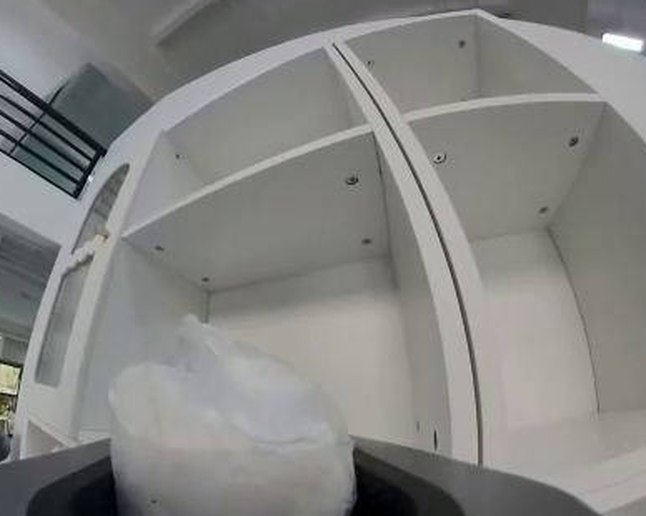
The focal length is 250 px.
[request] How much farther from the viewer is the surface at (x=192, y=307) than the surface at (x=402, y=370) (centimeters)?
[reply] 9.8 centimetres.
[request] What's the spatial distance between the surface at (x=144, y=225) and the surface at (x=192, y=307) (centimeters)?
[reply] About 21.2 centimetres, straight-line.
[request] Guess how far the surface at (x=330, y=247) is from the lens. Use centimeters.
[reply] Somewhere near 43.1 centimetres.
[request] Identify whichever of the surface at (x=144, y=225) and the surface at (x=223, y=317) lies farther from the camera.
[reply] Looks like the surface at (x=223, y=317).
[request] Please report the distance between the lens and the surface at (x=318, y=345). Use centimeters.
[reply] Depth: 41.5 centimetres.
[request] How far away does the surface at (x=343, y=383) sit from the point where this was shot (centimeters)?
[reply] I'd estimate 37.3 centimetres.
